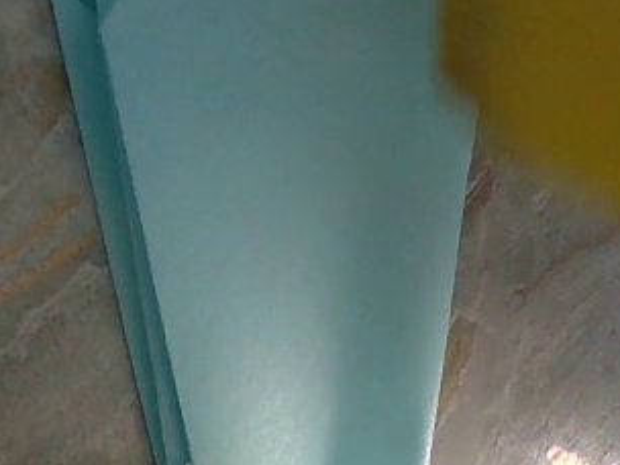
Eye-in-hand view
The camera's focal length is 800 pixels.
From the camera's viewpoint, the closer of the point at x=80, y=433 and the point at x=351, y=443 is the point at x=80, y=433.
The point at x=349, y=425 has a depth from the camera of 90 millimeters.
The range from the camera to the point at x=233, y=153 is 78 millimeters.
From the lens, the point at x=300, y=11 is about 82 millimeters away.
